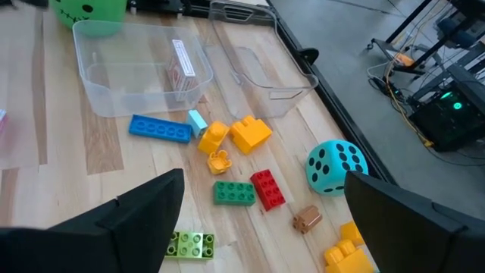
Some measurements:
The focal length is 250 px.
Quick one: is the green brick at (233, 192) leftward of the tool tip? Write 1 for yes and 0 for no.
1
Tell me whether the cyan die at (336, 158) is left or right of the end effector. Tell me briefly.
It's right for the cyan die at (336, 158).
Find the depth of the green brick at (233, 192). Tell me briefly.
Roughly 38.4 cm.
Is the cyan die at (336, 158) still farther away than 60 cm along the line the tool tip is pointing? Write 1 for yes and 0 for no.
0
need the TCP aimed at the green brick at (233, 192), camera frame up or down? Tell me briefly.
Go down.
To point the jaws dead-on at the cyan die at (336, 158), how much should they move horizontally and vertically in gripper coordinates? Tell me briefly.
Move 15.3 cm to the right and 12.8 cm down.
